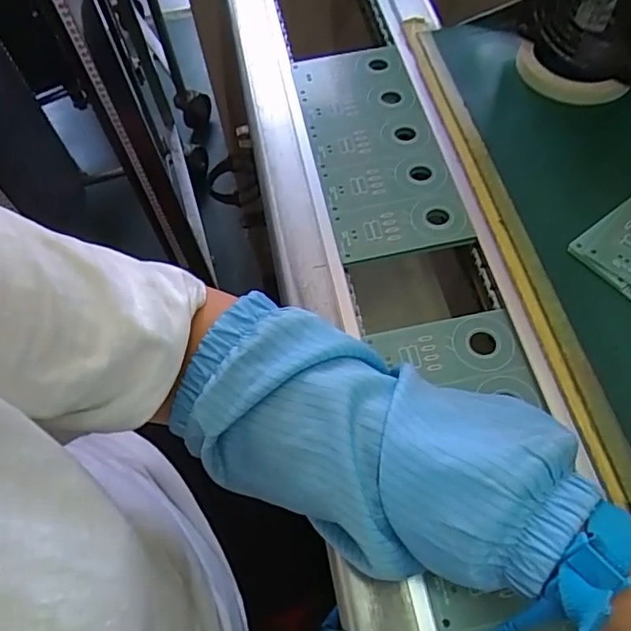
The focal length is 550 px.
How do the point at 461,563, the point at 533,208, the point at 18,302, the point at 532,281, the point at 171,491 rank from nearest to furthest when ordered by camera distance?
the point at 18,302, the point at 461,563, the point at 532,281, the point at 171,491, the point at 533,208

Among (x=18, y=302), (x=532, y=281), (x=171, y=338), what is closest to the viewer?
(x=18, y=302)

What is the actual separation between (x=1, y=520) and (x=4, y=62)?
3.133ft

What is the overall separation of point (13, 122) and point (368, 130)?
83.0cm

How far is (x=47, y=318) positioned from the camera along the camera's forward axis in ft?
0.77

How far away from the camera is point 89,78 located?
671mm

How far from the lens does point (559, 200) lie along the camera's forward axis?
52.2 cm

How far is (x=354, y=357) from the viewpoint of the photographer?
307 mm

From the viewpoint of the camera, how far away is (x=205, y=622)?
34.4 centimetres

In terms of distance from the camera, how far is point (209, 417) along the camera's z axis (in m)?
0.28

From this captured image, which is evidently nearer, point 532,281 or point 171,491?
point 532,281

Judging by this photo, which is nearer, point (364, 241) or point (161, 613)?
point (161, 613)

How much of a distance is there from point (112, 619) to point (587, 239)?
1.224 ft

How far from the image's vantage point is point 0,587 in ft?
0.65

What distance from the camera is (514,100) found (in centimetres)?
49.1

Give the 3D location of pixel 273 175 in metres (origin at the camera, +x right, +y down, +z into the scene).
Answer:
(-0.034, -0.111, 0.438)

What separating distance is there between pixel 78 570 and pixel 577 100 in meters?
0.52

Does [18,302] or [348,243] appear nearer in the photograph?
[18,302]

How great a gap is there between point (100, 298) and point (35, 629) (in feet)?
0.44

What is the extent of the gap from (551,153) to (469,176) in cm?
13.2

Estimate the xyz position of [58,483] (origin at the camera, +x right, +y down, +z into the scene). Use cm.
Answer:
(-10.9, 7.1, 23.4)

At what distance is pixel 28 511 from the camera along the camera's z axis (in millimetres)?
217

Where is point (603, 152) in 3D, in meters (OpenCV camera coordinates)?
(0.260, -0.147, 0.504)
